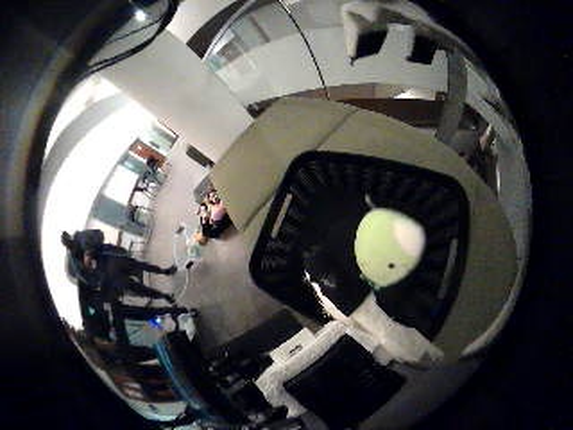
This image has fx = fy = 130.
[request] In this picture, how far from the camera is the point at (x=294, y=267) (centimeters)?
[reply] 34.6
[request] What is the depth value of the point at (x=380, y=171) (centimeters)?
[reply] 22.5
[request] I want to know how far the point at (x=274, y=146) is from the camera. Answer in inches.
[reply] 22.9
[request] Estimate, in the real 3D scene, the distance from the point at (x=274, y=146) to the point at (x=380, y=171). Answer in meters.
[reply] 0.483
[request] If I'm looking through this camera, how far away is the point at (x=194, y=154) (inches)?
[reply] 65.8
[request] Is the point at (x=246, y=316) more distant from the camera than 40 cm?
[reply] yes
